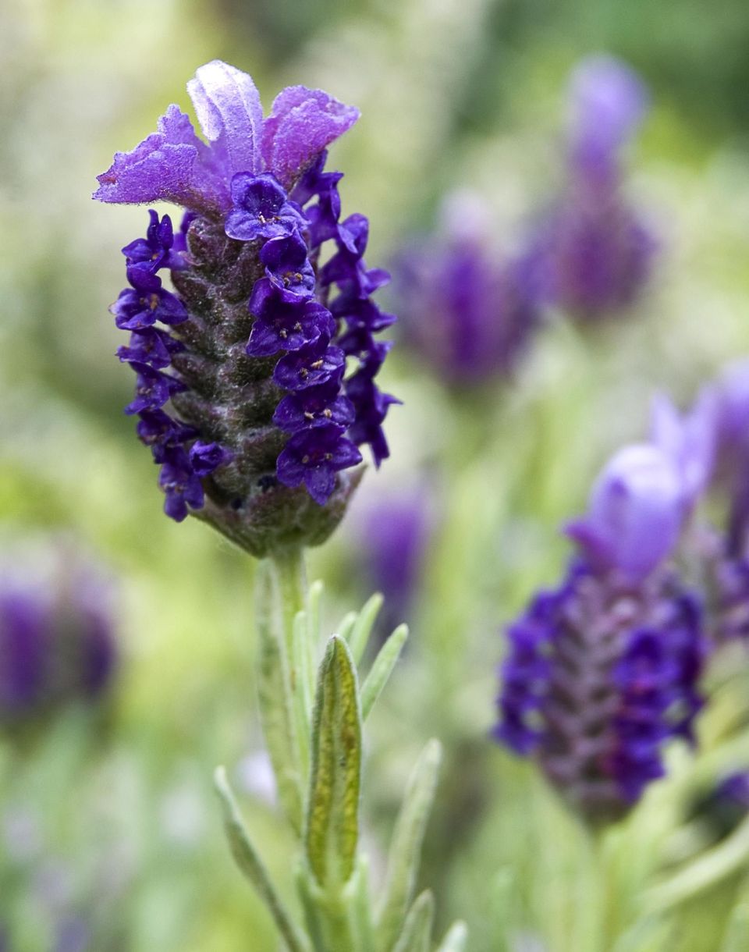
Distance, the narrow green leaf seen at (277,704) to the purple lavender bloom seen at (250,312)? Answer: 37 mm.
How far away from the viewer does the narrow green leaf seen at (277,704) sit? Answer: 156 mm.
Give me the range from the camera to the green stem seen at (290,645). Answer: 154 mm.
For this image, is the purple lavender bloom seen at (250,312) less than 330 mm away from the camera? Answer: Yep.
